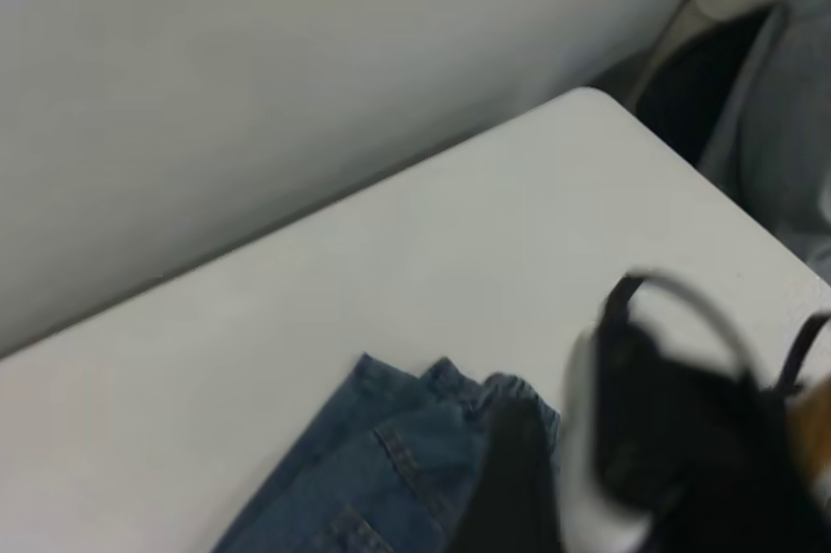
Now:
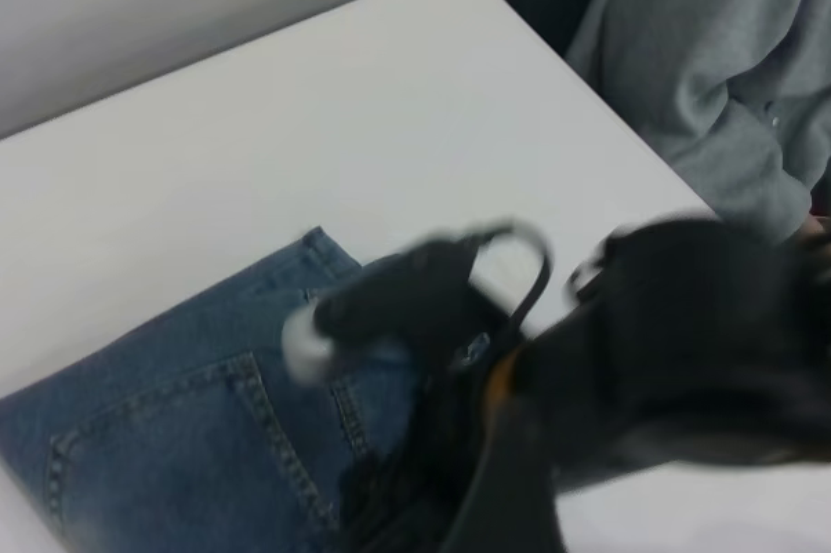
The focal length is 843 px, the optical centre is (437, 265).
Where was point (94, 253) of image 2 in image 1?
[265, 383]
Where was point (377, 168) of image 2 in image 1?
[518, 291]
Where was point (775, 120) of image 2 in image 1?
out of view
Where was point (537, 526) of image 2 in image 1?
on the gripper
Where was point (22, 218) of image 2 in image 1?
[204, 353]
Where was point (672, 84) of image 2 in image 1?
[815, 189]
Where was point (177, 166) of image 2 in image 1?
[335, 297]
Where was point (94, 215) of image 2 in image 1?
[264, 348]
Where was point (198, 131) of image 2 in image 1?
[353, 264]
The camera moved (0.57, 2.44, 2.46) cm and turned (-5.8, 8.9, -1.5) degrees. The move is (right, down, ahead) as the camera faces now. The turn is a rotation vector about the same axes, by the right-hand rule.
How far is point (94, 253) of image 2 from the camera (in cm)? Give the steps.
Match in image 1: (265, 383)
Lens distortion: small
With the camera's turn undone = (265, 383) rotated by (5.8, -8.9, 1.5) degrees = (123, 294)
Shift in y = 294 − 253 = 41 px
Pixels from centre = 294 − 265 = 29 px
Depth = (focal length × move down − pixels from centre × move ahead) / shift = (843 × 2.44 − 29 × 2.46) / 41 = (2056.92 − 71.34) / 41 = 1985.58 / 41 = 48.4 cm
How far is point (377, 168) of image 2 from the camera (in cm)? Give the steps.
Match in image 1: (518, 291)
Lens distortion: small
With the camera's turn undone = (518, 291) rotated by (5.8, -8.9, 1.5) degrees = (387, 206)
Shift in y = 206 − 168 = 38 px
Pixels from centre = 206 − 265 = -59 px
Depth = (focal length × move down − pixels from centre × move ahead) / shift = (843 × 2.44 − (-59) × 2.46) / 38 = (2056.92 − (-145.14)) / 38 = 2202.06 / 38 = 57.9 cm
